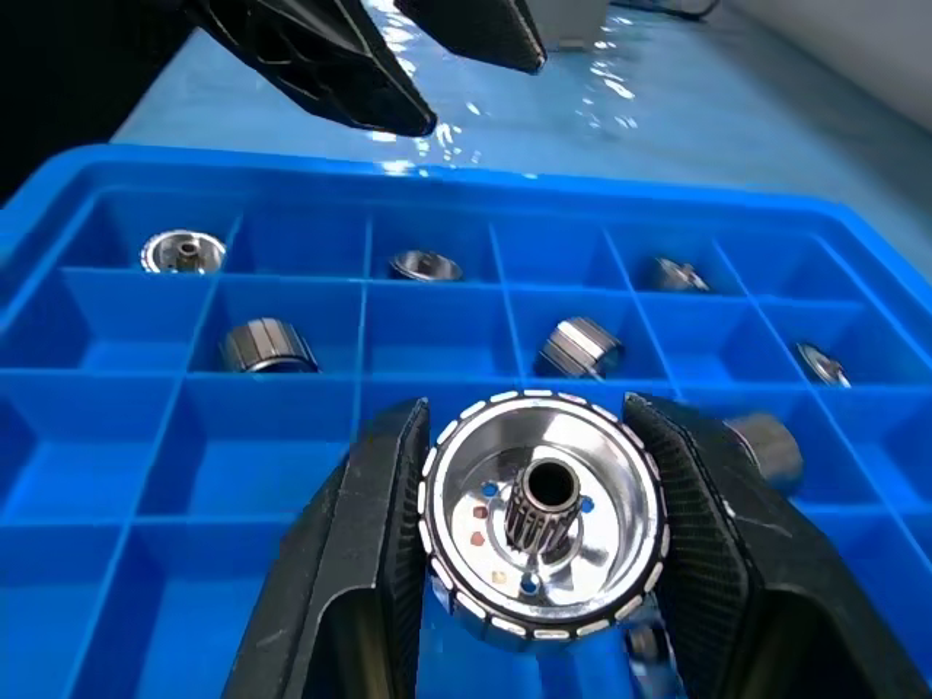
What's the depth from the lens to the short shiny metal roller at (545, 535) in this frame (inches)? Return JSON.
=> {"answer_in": 3.0}
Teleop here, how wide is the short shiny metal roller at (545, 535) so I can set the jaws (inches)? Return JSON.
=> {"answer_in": 1.3}
